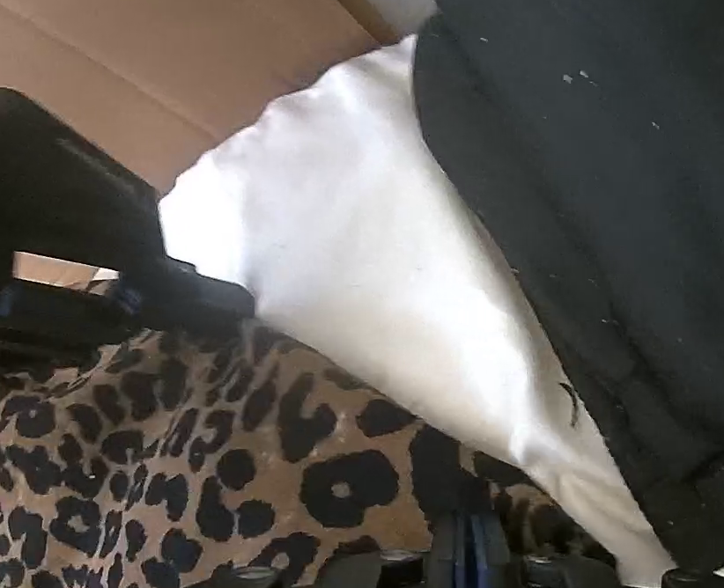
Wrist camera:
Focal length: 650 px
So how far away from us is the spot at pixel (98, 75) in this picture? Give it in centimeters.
Its depth is about 30.5 cm.
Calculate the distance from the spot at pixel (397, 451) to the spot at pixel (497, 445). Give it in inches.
I'd say 1.0 in.
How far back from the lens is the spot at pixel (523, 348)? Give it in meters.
It's roughly 0.163 m from the lens.
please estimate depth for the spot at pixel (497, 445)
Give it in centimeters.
15.4 cm from the camera.
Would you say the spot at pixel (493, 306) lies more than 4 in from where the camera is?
yes
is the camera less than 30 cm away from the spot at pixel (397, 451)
yes
